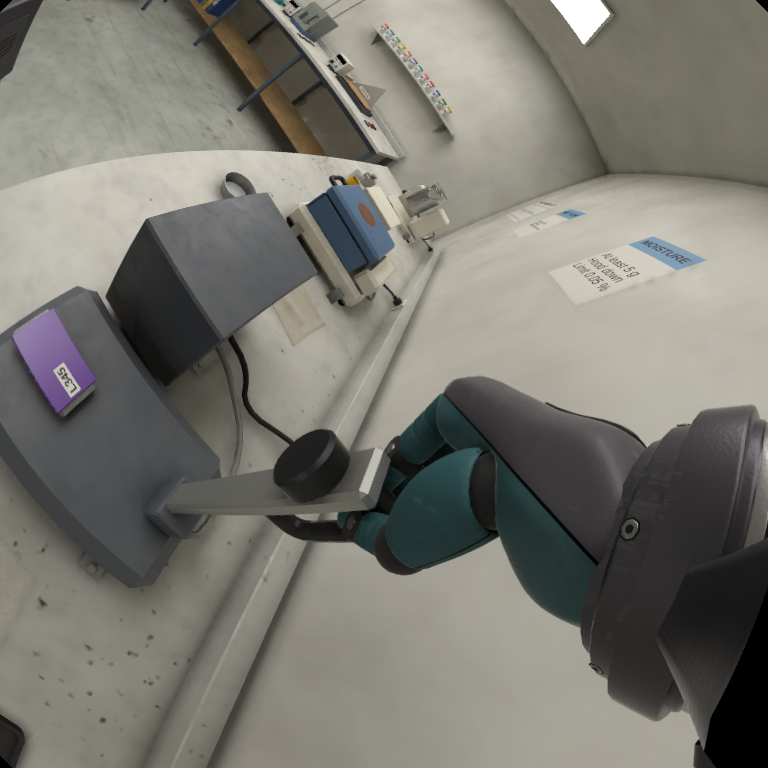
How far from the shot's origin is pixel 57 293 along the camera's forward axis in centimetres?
25.9

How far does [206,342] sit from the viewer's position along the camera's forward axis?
299mm

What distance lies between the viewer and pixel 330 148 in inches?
104.67

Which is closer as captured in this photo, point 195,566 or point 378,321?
point 195,566

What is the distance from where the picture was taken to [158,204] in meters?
0.426

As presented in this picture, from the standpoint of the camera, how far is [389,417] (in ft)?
2.226

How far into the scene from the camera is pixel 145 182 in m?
0.400

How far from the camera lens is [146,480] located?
0.256 metres

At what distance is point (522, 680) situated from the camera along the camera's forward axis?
0.177 meters

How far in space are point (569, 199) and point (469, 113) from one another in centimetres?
137.6

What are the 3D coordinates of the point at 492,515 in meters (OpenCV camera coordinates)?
(0.027, 0.033, 0.074)

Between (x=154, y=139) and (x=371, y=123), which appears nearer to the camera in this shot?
(x=154, y=139)

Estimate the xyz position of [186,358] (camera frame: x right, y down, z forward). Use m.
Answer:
(-0.227, -0.029, 0.322)

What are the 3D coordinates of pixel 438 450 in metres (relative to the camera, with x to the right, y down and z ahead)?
(0.027, 0.033, 0.157)

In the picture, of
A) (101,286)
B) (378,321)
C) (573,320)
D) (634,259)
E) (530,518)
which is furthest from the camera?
(378,321)

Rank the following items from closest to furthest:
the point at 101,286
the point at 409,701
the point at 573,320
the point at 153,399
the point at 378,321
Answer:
the point at 409,701, the point at 153,399, the point at 101,286, the point at 573,320, the point at 378,321

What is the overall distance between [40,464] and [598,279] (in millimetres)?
1051

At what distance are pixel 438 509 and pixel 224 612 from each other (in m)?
0.449

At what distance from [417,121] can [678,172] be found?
2290 millimetres

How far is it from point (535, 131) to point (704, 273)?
276.4cm

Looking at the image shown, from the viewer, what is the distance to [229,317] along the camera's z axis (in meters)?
0.306

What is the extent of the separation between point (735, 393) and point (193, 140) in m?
2.732

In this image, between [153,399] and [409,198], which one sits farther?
[409,198]
